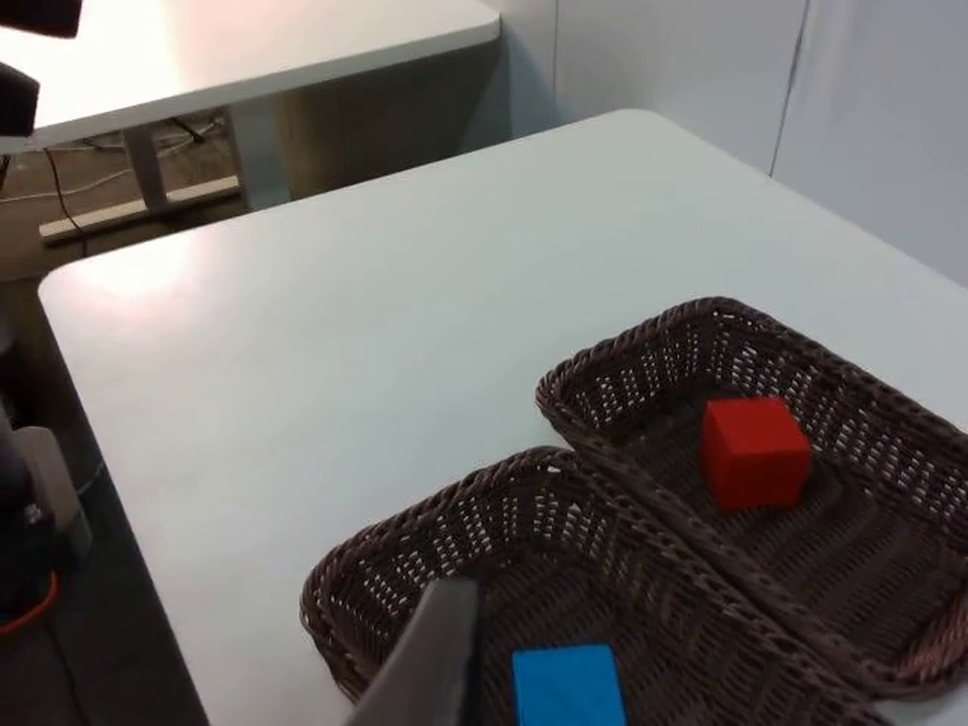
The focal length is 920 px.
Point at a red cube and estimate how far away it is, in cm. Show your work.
Position in the image: (753, 448)
Opposite edges: (701, 457), (811, 451)
Size in the image = √((811 - 701)² + (457 - 451)²) = 110 px
Actual size ≈ 7.0 cm
Depth = focal length × actual size / size in the image = 920 × 7.0 / 110 = 58.5 cm
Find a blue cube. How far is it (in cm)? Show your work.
Position in the image: (569, 685)
Opposite edges: (513, 692), (617, 684)
Size in the image = √((617 - 513)² + (692 - 684)²) = 104 px
Actual size ≈ 4.9 cm
Depth = focal length × actual size / size in the image = 920 × 4.9 / 104 = 43.3 cm
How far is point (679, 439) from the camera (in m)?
0.632
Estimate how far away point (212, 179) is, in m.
2.391
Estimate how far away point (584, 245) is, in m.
0.850
